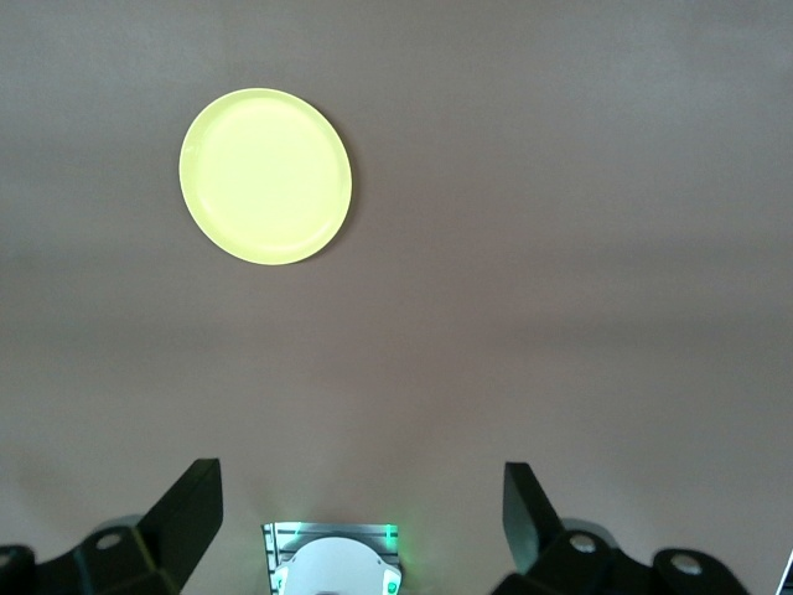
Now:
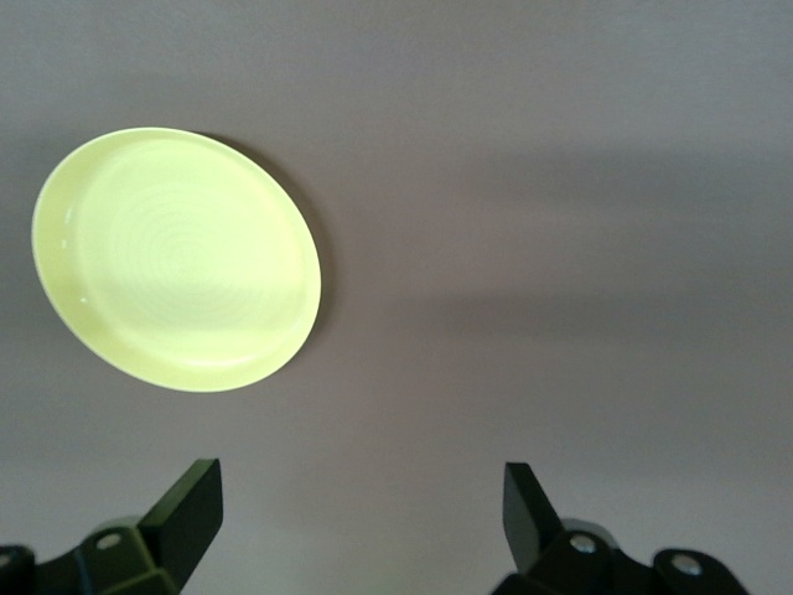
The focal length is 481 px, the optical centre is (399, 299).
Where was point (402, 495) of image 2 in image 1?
[406, 349]
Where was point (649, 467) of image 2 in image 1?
[581, 324]
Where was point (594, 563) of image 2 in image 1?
on the gripper
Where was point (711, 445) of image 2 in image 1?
[622, 304]
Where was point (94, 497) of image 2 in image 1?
[190, 355]
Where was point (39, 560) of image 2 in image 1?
on the gripper
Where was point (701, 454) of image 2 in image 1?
[616, 312]
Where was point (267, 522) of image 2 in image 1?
[310, 375]
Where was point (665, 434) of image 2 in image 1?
[588, 295]
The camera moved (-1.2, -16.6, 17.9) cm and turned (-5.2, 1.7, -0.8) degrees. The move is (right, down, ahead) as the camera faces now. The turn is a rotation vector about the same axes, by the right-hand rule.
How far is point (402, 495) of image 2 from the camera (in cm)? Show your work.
Same point in image 1: (406, 349)
Lens distortion: small
With the camera's turn undone = (406, 349) rotated by (5.2, -1.7, 0.8) degrees = (391, 305)
Shift in y = 305 - 495 = -190 px
Pixels from centre = 305 - 299 = 6 px
Depth = (focal length * move down - pixels from centre * move ahead) / shift = (481 * (-16.6) - 6 * 17.9) / (-190) = (-7984.6 - 107.4) / (-190) = -8092 / (-190) = 42.6 cm
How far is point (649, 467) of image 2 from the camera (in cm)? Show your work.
Same point in image 1: (581, 324)
Lens distortion: small
With the camera's turn undone = (581, 324) rotated by (5.2, -1.7, 0.8) degrees = (565, 283)
Shift in y = 283 - 467 = -184 px
Pixels from centre = 283 - 299 = -16 px
Depth = (focal length * move down - pixels from centre * move ahead) / shift = (481 * (-16.6) - (-16) * 17.9) / (-184) = (-7984.6 - (-286.4)) / (-184) = -7698.2 / (-184) = 41.8 cm
